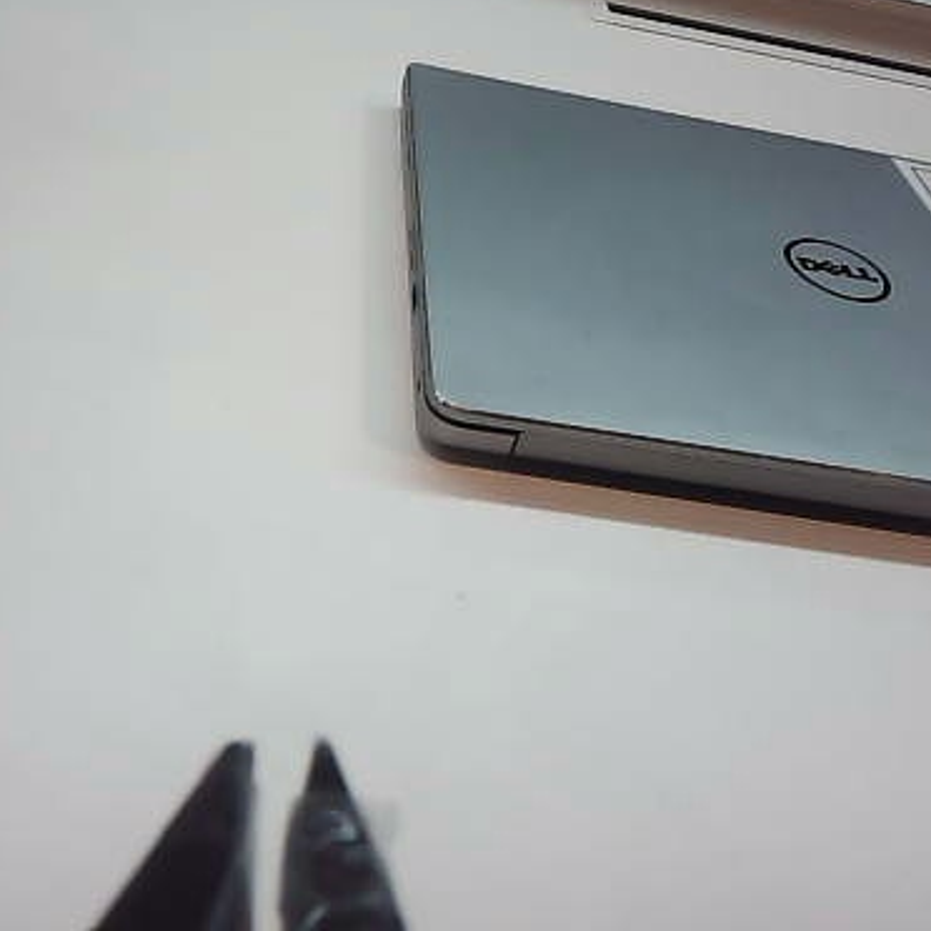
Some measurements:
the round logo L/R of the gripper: Right.
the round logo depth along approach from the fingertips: 32.8 centimetres.
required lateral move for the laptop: Right.
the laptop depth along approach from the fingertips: 28.3 centimetres.
